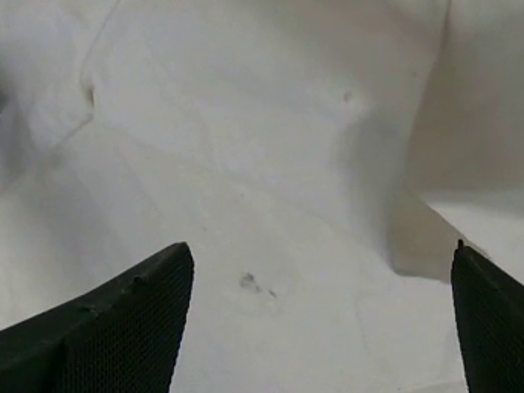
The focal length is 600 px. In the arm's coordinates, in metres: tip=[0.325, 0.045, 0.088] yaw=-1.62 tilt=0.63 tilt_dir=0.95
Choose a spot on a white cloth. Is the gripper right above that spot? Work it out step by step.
White cloth: pixel (310, 48)
Spot straight below the gripper: (445, 138)
Offset right in the picture: about -0.048 m
Offset up in the picture: about 0.026 m
Picture right, in the arm's axes = (cos(yaw), sin(yaw)) = (cos(-1.62), sin(-1.62)) = (-0.049, -0.999)
Picture up, in the arm's axes = (-sin(yaw), cos(yaw)) = (0.999, -0.049)
Move = offset right * picture right + offset up * picture up = -0.048 * (-0.049, -0.999) + 0.026 * (0.999, -0.049) = (0.028, 0.047) m
New position = tip + move = (0.325, 0.045) + (0.028, 0.047) = (0.353, 0.092) m
Distance to move = sqrt(0.028^2 + 0.047^2) = 0.055 m
Lined up (within 0.02 m)? 0.055 >= 0.02, so no
